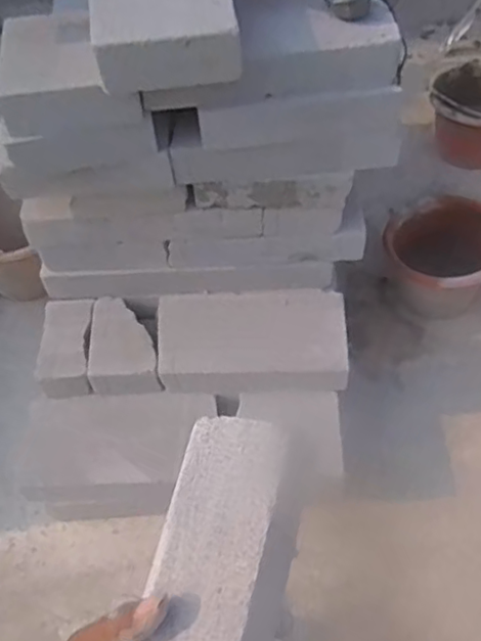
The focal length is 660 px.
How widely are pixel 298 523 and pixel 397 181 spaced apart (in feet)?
3.382

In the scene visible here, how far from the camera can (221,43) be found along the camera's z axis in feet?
3.084

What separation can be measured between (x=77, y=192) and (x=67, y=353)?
32.7 cm

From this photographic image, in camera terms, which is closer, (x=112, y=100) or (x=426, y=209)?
(x=112, y=100)

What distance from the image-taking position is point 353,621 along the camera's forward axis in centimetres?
120.0

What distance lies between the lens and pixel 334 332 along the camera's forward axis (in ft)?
4.353

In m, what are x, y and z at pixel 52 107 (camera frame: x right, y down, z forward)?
(-0.279, -0.315, 1.031)

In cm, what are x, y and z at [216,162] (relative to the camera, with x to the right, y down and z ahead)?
(-4.0, -27.0, 116.6)

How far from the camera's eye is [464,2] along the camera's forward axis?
237.0 centimetres

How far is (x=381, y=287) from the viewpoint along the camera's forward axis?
1709mm

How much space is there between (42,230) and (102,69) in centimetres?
42.4

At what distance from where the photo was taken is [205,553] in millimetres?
367

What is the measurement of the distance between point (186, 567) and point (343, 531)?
0.973 meters

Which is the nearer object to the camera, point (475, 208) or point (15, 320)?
point (475, 208)

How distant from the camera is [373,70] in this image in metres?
1.057

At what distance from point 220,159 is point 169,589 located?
90.2cm

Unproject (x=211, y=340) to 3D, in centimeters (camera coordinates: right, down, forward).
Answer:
(-5.9, 4.4, 136.5)

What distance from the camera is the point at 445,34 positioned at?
2391mm

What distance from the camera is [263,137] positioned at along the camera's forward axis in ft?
3.713

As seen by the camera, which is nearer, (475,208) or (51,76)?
(51,76)

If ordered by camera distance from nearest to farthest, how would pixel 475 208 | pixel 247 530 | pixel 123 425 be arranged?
pixel 247 530, pixel 123 425, pixel 475 208

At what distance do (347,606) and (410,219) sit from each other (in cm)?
88.4

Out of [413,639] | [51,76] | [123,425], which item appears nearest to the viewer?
[51,76]
